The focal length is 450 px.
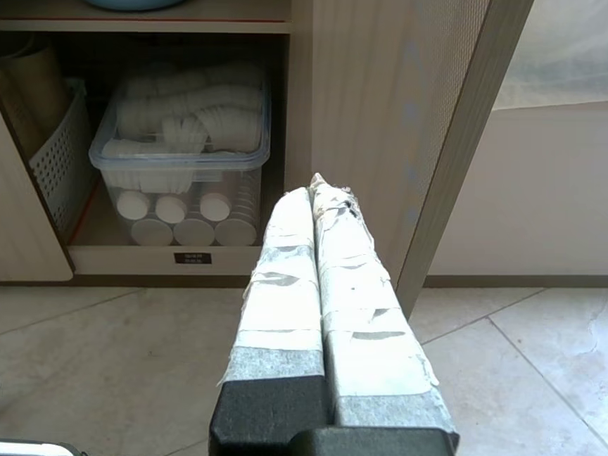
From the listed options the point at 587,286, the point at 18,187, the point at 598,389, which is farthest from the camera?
the point at 587,286

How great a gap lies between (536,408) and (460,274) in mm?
261

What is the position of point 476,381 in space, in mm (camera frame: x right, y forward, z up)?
(299, 806, -267)

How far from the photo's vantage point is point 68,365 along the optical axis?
77.4cm

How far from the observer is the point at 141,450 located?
68.5 centimetres

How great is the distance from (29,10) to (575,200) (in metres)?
0.92

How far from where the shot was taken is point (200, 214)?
0.82m

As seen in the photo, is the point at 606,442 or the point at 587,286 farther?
the point at 587,286

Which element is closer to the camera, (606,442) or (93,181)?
(606,442)

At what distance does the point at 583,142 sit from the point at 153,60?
0.82 m

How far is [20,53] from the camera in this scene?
785 mm

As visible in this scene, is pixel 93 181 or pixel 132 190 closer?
pixel 132 190

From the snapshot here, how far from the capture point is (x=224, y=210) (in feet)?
2.65

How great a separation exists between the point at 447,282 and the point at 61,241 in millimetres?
737

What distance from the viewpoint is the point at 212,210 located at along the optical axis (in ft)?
2.66

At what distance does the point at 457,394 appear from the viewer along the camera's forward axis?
78.6cm

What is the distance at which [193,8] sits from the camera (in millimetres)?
655

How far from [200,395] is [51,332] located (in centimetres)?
31.7

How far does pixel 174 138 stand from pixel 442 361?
0.62m

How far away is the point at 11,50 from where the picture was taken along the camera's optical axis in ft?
2.64

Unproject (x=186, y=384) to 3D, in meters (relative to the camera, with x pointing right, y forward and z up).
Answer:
(-0.203, 0.767, -0.269)

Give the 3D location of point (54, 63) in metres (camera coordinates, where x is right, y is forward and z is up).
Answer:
(-0.482, 0.838, 0.318)

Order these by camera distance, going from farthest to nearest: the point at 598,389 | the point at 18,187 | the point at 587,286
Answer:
the point at 587,286, the point at 598,389, the point at 18,187
